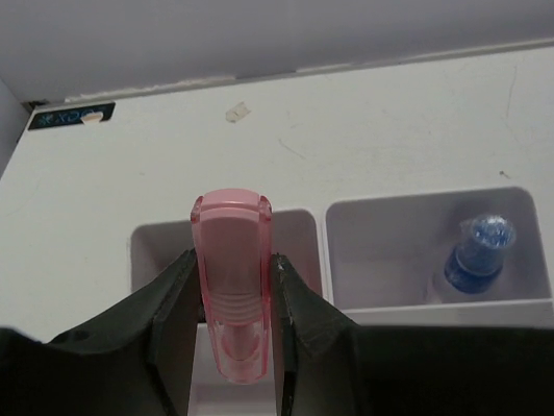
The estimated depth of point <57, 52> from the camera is 482 mm.
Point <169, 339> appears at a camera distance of 84 mm.
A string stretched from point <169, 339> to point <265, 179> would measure 311 mm.
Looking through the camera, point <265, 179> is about 390 mm away.
